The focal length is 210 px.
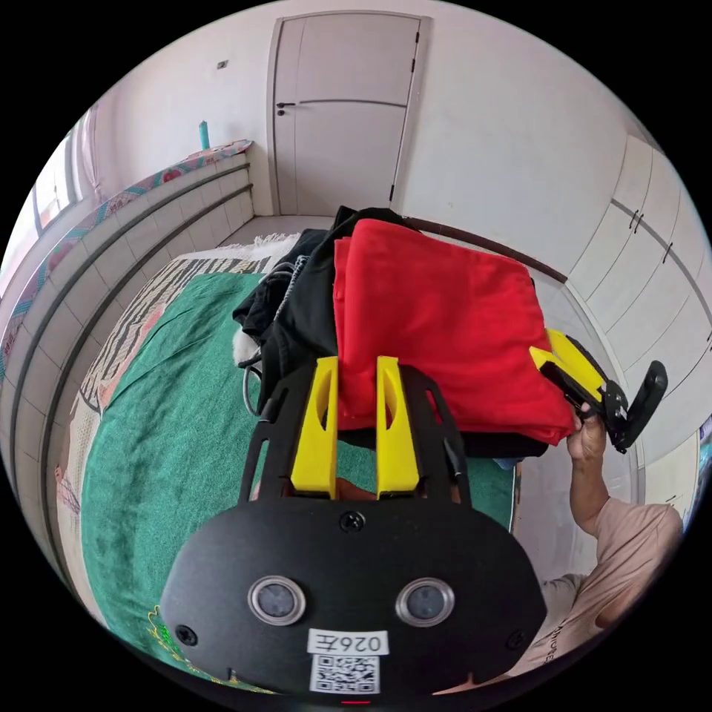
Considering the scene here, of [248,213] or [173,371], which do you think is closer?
[173,371]

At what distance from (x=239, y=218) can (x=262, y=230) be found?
34.3cm

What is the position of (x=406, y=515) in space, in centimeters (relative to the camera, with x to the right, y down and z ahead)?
(1.3, 4.2, 4.8)

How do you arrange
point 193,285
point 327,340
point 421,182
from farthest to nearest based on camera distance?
1. point 421,182
2. point 193,285
3. point 327,340

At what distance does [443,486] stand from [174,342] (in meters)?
0.592

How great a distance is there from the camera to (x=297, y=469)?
0.066 meters

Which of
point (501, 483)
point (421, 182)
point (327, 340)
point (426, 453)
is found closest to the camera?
point (426, 453)

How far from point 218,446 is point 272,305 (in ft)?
0.838

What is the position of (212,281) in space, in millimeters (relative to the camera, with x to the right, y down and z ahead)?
(-430, -242, 503)

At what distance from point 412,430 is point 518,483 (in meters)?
0.412

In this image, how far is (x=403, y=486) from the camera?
6.2 centimetres

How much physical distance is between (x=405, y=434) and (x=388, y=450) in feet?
0.033

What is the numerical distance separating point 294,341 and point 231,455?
9.06 inches

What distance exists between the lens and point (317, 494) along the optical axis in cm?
6.1

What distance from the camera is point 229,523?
0.042 meters

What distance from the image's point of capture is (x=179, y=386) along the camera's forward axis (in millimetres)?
350

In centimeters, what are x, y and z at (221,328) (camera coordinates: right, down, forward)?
(-32.7, -8.4, 43.5)

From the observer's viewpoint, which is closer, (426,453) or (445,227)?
(426,453)

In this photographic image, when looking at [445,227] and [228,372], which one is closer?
[228,372]

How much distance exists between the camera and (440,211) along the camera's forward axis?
1.786 meters

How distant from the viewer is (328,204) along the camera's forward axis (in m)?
1.910

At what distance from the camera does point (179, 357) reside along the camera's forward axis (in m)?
0.378

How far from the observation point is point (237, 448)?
29.3cm
